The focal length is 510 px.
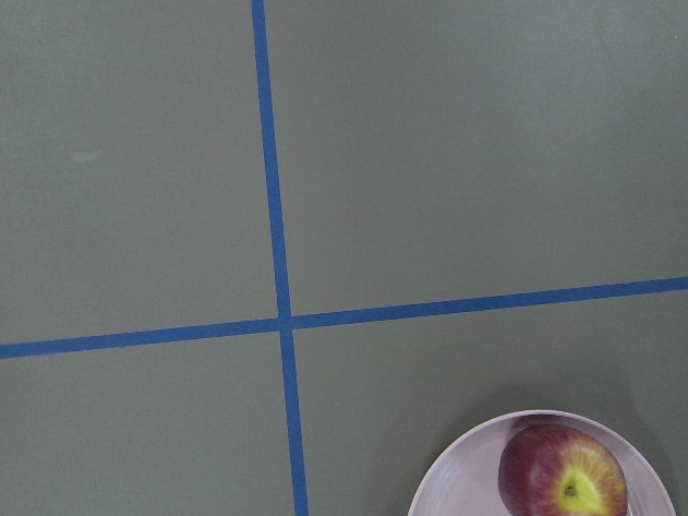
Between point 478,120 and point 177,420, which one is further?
point 478,120

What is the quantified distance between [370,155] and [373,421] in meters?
0.207

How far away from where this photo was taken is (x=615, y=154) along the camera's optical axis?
16.19 inches

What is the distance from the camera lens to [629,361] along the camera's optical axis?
1.302ft

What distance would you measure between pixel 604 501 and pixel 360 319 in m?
0.199

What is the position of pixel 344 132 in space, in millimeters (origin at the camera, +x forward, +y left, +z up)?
(405, 0, 100)

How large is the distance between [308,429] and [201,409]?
0.082m

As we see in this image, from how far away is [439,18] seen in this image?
0.416m

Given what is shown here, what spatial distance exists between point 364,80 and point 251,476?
0.321m

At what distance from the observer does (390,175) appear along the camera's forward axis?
0.403m

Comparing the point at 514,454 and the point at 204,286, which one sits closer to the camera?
the point at 514,454

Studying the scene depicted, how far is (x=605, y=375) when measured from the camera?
0.395m

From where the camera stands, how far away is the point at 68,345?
1.257 feet

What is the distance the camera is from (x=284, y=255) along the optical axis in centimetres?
39.5

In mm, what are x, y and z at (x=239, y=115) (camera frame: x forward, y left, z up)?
(403, 83, 114)

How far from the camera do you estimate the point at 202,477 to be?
0.378 metres

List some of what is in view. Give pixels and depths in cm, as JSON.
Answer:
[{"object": "plate", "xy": [451, 494], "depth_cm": 37.3}, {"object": "apple", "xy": [560, 486], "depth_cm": 31.7}]
